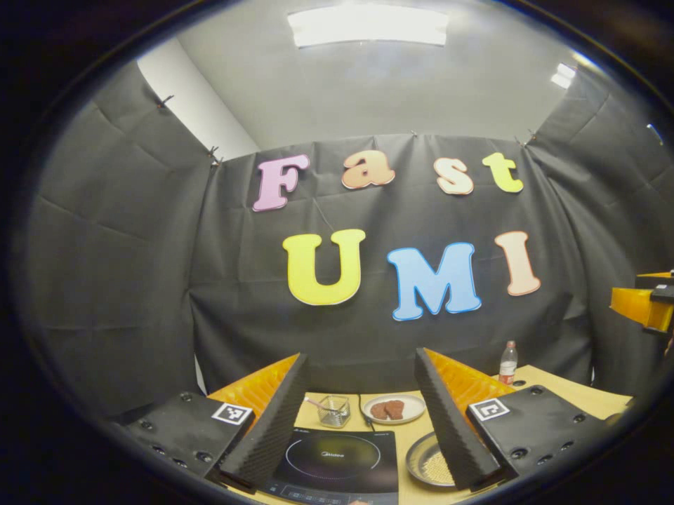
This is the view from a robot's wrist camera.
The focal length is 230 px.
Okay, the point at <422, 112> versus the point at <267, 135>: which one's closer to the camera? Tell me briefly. Should be the point at <422, 112>.
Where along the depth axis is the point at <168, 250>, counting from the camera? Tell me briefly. Looks like 0.836 metres.
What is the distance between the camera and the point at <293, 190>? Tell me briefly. Roughly 1.103 metres from the viewpoint.
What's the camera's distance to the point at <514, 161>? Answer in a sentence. The depth is 0.938 metres.
